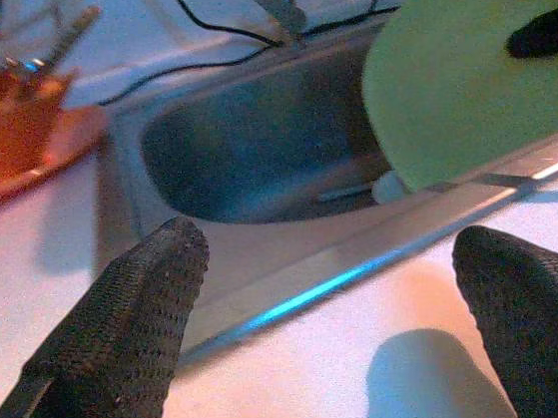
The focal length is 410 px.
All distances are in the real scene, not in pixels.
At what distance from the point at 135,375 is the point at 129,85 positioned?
0.524 meters

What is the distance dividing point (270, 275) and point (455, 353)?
7.2 centimetres

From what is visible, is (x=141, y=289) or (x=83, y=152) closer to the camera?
(x=141, y=289)

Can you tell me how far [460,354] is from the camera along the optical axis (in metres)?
0.111

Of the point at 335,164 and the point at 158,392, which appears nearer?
the point at 158,392

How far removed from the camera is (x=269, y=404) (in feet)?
0.371

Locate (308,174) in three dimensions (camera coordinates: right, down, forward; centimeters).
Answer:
(4.1, -4.8, 56.3)

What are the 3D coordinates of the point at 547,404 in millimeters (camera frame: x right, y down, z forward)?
(44, 32, 65)

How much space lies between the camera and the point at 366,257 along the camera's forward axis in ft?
0.499

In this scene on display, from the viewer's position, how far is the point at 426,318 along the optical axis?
0.406ft

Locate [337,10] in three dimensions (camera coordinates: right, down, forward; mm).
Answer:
(87, -292, 595)

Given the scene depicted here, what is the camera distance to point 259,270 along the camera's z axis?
6.41 inches

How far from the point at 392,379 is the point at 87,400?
81mm

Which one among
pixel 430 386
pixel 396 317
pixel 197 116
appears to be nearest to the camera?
pixel 430 386

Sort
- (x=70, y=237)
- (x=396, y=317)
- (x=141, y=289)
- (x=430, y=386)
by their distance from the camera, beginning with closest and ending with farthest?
(x=141, y=289), (x=430, y=386), (x=396, y=317), (x=70, y=237)

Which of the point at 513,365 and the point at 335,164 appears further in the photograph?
the point at 335,164

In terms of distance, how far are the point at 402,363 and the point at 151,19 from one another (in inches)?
20.33

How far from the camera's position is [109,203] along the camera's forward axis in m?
0.266

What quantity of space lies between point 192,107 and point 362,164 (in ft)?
0.822

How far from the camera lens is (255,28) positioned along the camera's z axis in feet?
1.793

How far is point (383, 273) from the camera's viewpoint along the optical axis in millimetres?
145

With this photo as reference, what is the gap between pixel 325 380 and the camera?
0.115 meters

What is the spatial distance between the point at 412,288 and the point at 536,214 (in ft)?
0.198
